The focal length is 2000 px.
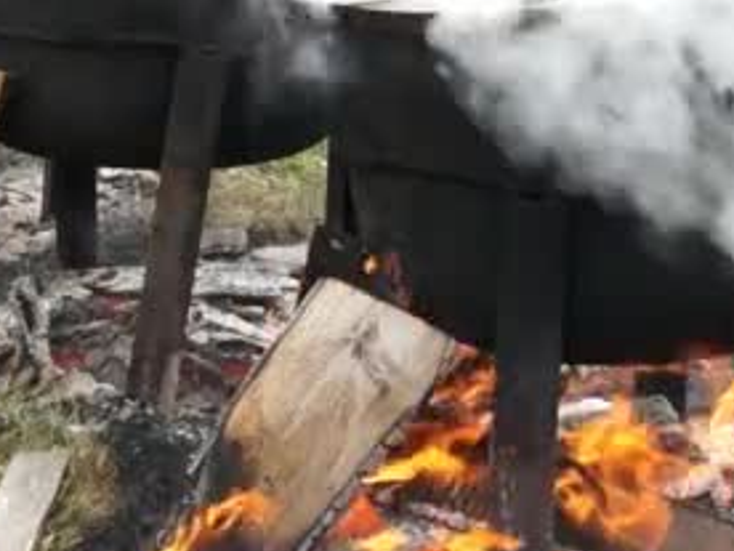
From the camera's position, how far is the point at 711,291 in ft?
11.0

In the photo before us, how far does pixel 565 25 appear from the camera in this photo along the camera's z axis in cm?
308

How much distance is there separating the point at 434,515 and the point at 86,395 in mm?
1160

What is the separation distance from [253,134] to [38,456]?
3.14 ft

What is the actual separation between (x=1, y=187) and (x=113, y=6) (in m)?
2.31

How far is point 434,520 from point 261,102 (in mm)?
1229

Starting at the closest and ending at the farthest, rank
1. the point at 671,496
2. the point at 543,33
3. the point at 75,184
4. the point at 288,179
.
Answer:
the point at 543,33
the point at 671,496
the point at 75,184
the point at 288,179

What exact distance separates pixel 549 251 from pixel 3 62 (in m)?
1.89

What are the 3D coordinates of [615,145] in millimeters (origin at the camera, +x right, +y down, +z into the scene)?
(394, -207, 3199)

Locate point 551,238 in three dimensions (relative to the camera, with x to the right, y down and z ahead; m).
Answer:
(0.30, -0.06, 3.24)

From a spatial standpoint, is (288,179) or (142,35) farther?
(288,179)

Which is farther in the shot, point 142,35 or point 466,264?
point 142,35

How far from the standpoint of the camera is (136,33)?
177 inches

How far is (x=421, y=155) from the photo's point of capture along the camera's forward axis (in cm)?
334

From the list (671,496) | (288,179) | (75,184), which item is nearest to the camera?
(671,496)

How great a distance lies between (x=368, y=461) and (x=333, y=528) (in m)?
0.25

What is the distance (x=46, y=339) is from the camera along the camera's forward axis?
5.00m

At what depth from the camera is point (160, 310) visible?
469 centimetres

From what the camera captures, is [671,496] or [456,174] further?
[671,496]

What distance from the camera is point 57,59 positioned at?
4.59 meters

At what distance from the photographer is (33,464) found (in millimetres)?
4246

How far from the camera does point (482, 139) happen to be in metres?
3.23

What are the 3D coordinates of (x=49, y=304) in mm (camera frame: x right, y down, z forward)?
(-840, 78, 5263)
